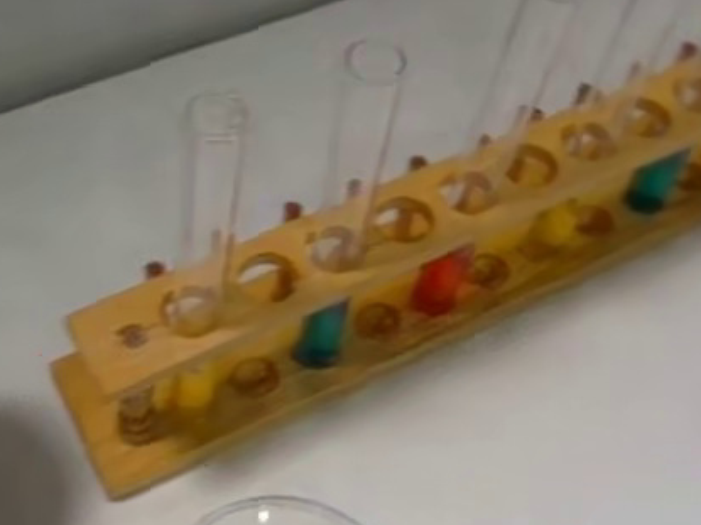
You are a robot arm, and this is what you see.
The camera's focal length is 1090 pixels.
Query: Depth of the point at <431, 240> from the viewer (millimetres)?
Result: 410 millimetres
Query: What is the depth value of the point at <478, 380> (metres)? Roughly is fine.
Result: 0.48 metres
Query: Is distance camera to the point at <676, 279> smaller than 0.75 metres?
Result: Yes
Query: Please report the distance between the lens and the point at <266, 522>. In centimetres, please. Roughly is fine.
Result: 43 centimetres
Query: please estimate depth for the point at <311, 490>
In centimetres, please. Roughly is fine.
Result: 44 centimetres
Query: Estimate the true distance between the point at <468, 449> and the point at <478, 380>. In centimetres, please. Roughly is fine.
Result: 3 centimetres
